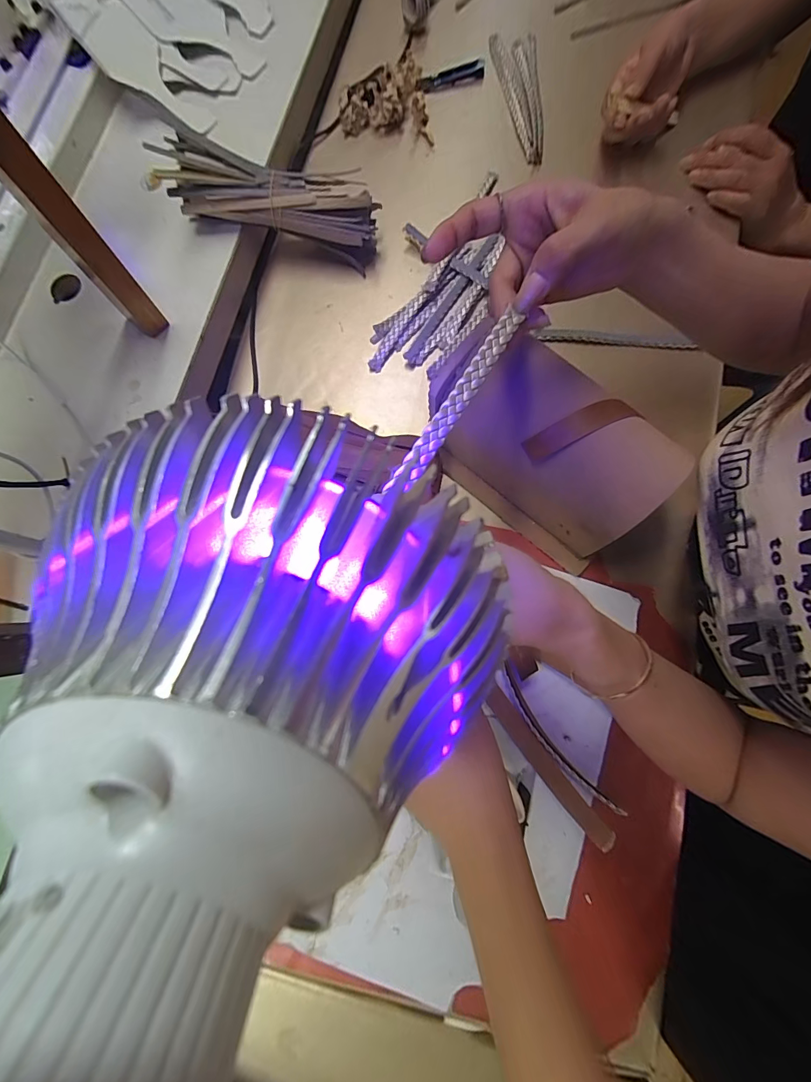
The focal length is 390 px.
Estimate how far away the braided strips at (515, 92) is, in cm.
48.9
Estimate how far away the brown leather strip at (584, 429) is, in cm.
30.4
